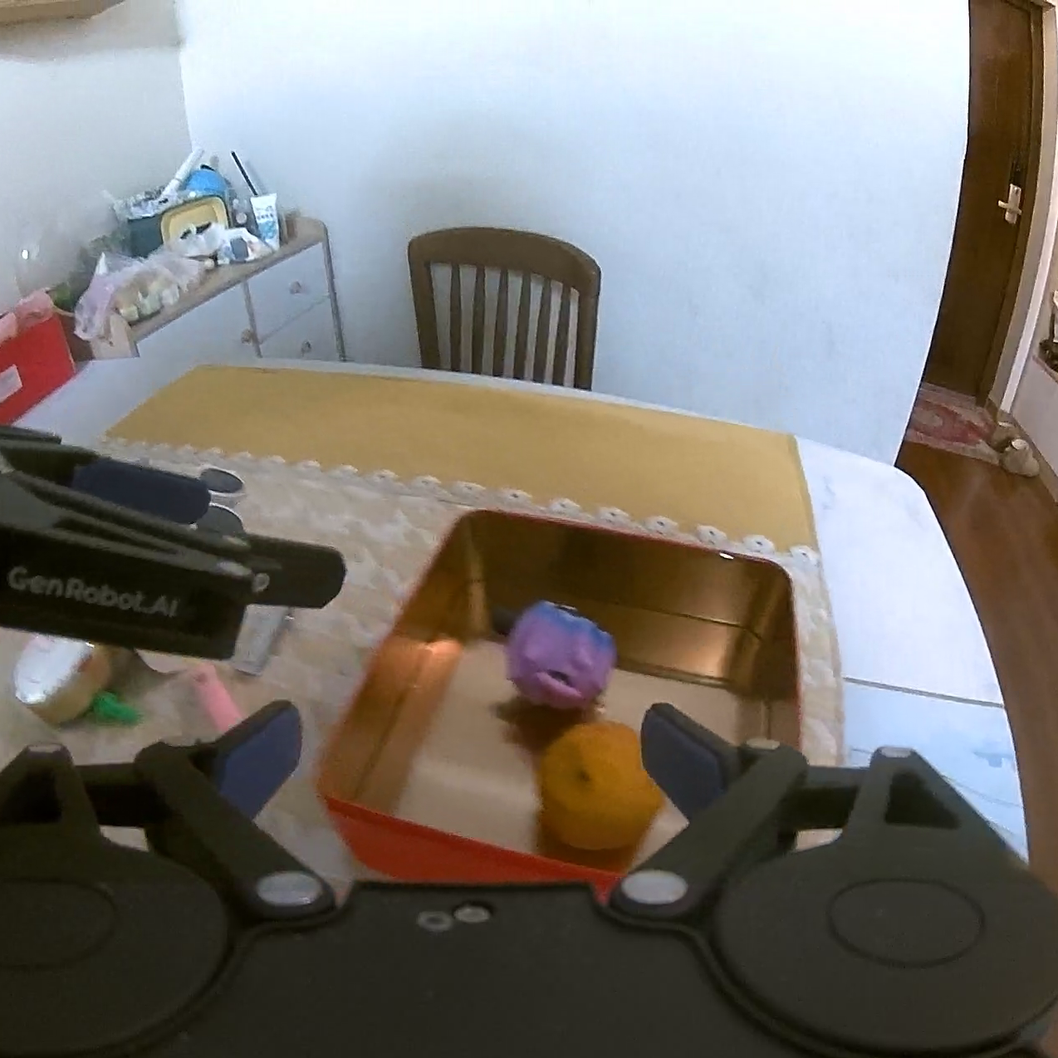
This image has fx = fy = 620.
To move the round jar toward the frame edge it is already nearest, should the wrist yaw right or left?
A: right
B: left
A
Scanning the photo from the right edge inward, does the round jar show up earlier than the orange fruit near (600, 786)?
A: yes
B: no
B
